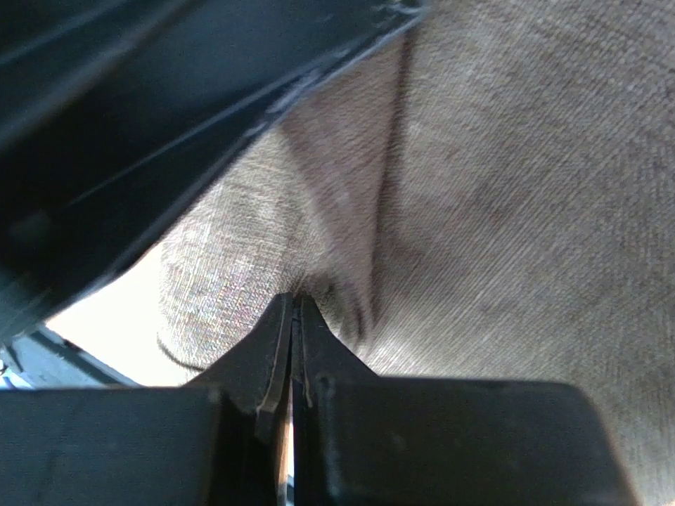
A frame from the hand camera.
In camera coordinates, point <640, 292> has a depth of 0.098 meters.
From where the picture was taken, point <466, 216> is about 0.108 meters away.
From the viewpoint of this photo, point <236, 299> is 0.151 meters away.
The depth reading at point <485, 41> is 0.088 meters.
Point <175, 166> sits 0.066 meters from the camera.
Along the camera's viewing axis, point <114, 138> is 0.057 meters out.
